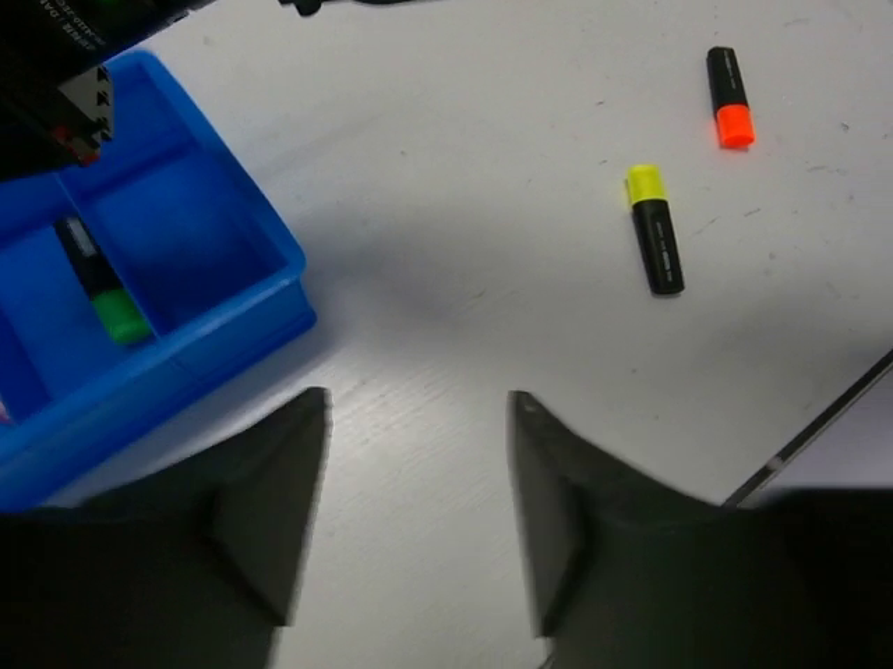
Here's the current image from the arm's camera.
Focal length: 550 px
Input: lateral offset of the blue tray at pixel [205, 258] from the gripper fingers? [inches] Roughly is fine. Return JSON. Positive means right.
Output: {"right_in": -6}
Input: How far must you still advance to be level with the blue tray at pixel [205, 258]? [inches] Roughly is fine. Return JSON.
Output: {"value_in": 8}
